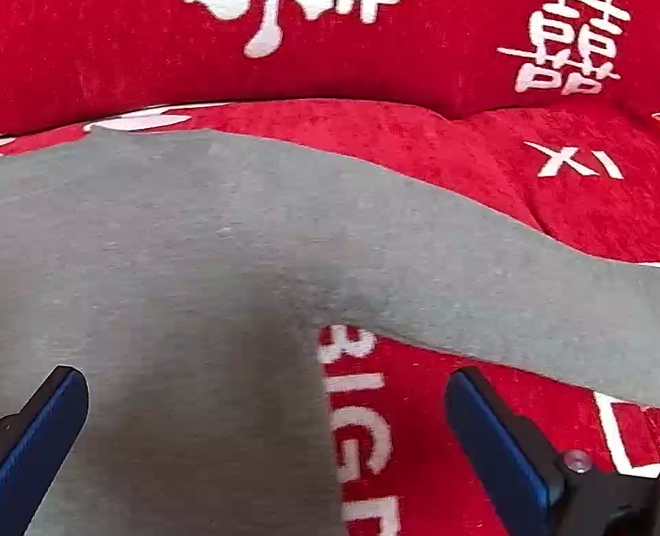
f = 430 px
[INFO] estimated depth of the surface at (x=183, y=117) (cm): 35
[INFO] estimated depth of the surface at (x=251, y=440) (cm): 16
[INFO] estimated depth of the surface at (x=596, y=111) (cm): 44
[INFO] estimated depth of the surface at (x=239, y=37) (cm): 31
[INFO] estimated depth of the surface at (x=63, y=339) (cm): 18
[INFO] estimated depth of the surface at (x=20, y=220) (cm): 23
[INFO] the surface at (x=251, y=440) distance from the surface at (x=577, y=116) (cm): 50
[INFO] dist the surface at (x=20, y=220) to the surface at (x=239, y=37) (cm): 23
